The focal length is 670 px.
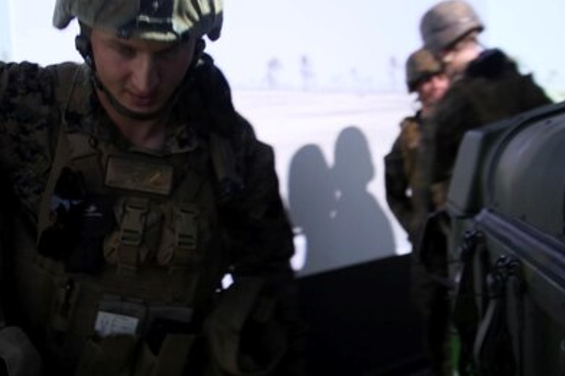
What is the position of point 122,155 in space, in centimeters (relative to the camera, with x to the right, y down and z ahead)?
(-36, -7, 146)

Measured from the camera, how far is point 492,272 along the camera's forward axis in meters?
1.83

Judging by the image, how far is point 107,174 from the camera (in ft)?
4.74

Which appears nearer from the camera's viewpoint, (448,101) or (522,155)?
(522,155)

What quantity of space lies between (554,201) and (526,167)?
286 mm

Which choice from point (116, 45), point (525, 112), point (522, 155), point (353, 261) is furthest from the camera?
point (353, 261)

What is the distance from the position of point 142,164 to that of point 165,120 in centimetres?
14

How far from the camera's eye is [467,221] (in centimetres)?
241

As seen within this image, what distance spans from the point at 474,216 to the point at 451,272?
0.24m

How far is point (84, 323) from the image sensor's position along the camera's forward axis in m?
1.43

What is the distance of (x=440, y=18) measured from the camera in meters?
3.20

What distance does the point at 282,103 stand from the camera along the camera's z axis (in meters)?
3.01

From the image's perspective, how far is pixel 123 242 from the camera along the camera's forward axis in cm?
140

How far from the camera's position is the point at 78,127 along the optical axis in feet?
4.78

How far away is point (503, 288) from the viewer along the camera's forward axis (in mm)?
1707

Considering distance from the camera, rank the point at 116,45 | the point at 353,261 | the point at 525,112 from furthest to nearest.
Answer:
1. the point at 353,261
2. the point at 525,112
3. the point at 116,45

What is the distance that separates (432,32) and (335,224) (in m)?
1.03

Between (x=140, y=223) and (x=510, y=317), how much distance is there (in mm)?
1040

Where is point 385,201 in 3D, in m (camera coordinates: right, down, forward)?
(0.55, 0.07, 3.71)

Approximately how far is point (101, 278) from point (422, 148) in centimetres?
181

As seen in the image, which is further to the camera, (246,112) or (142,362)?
(246,112)

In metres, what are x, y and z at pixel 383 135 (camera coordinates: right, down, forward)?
(0.54, -0.29, 3.75)
